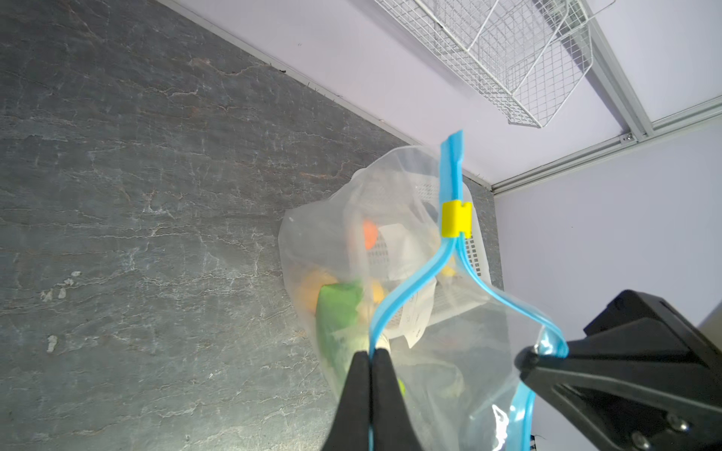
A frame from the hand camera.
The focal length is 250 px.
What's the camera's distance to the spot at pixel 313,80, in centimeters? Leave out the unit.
55.9
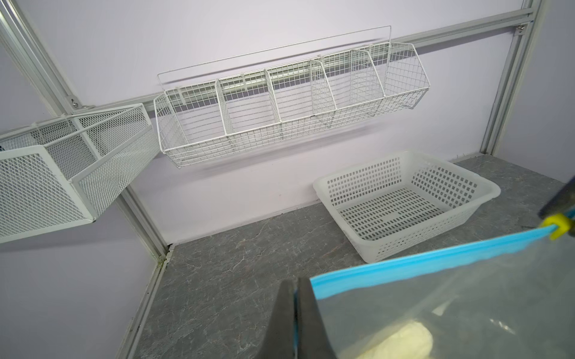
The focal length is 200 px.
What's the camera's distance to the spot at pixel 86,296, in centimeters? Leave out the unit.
39.3
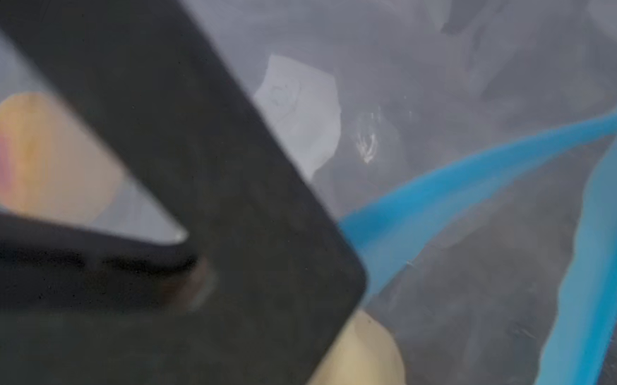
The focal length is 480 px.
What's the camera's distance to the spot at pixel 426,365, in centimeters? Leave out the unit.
19.5
